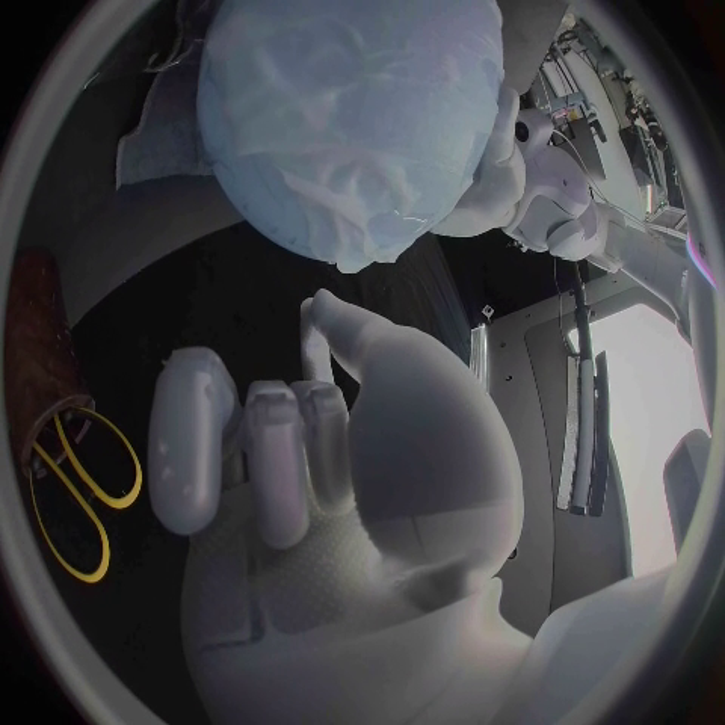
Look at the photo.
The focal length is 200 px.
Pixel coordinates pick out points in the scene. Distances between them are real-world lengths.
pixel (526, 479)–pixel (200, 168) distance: 1.65m
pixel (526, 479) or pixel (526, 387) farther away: pixel (526, 387)
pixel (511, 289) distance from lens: 2.05m
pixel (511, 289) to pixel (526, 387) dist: 1.20m
